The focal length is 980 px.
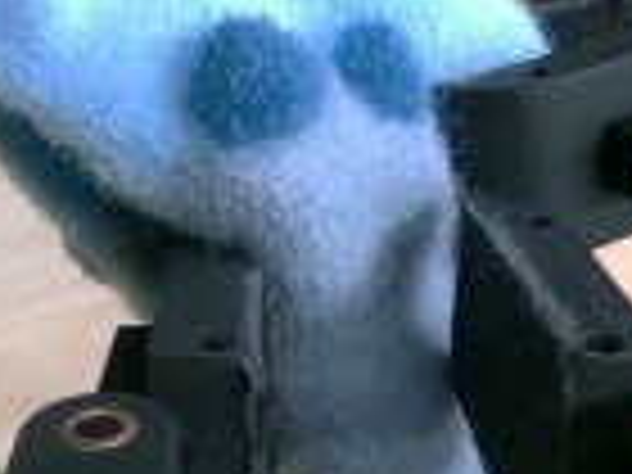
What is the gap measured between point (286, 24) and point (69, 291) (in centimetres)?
20.4

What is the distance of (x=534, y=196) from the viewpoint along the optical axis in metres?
0.12

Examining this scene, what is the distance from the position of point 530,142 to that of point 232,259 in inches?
1.50

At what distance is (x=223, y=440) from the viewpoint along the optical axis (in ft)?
0.26

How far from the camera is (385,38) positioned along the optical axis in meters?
0.12

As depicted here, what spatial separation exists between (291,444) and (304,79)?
0.144 feet

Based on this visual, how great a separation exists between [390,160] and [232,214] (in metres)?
0.02

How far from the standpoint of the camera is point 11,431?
268mm

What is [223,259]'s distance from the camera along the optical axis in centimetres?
11.2

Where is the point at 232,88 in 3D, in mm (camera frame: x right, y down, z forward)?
(-10, -17, 111)

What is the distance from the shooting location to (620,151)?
4.73 inches

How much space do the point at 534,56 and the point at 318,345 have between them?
48 millimetres

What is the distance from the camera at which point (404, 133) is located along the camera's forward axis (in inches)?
4.72

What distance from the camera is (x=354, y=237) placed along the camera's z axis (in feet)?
0.38

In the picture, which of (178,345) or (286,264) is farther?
(286,264)

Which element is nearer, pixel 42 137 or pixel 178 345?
pixel 178 345

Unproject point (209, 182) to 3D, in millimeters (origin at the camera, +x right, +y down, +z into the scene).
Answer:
(-12, -6, 112)

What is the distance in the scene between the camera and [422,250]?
0.399 ft

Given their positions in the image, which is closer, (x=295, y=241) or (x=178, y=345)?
(x=178, y=345)

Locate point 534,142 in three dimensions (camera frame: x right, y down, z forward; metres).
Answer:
(0.026, -0.011, 0.117)

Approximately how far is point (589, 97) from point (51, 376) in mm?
206
